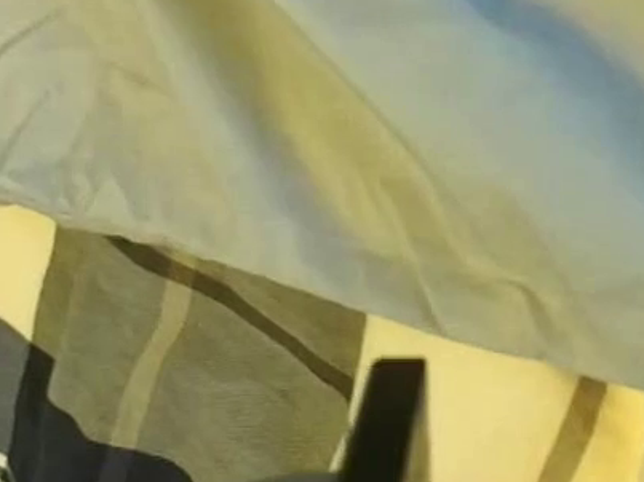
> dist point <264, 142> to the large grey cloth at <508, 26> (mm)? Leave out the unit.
94
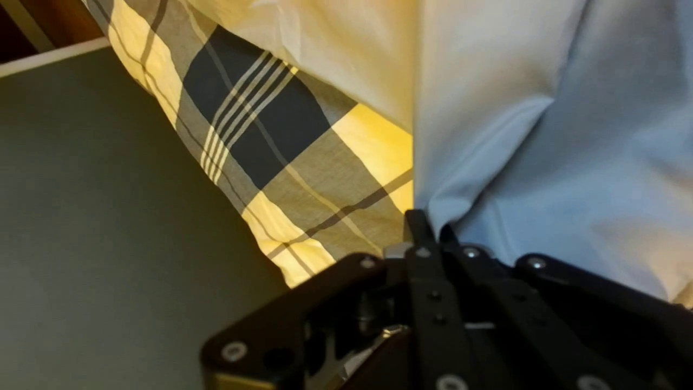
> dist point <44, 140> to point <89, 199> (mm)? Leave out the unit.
200
